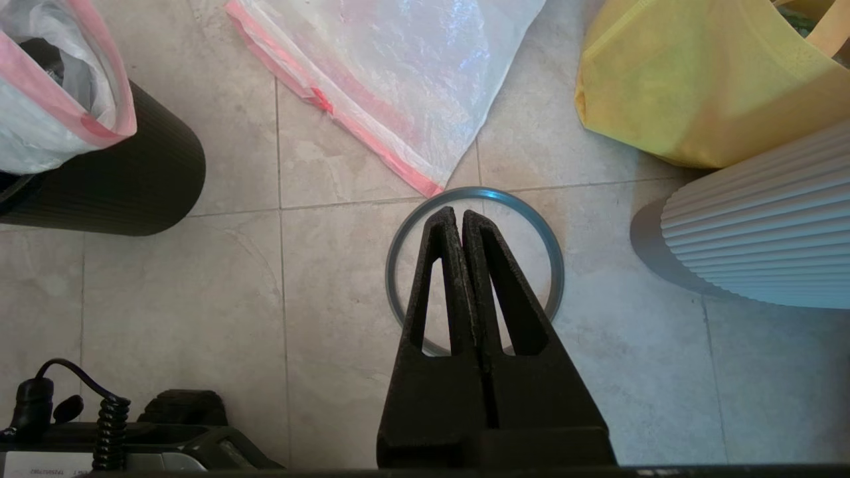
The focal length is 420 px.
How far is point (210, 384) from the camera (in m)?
0.612
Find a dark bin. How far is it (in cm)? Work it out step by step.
Position in the image: (122, 190)
Edges: (46, 227), (189, 127)
Span in pixels = sqrt((189 - 46)**2 + (227 - 127)**2) = 174 px
Physical span ~ 22.2 cm
Depth = focal length * physical span / span in pixels = 420 * 22.2 / 174 = 53.6 cm
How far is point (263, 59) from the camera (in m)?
0.642
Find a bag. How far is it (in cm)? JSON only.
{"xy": [706, 85], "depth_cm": 44.8}
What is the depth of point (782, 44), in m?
0.315
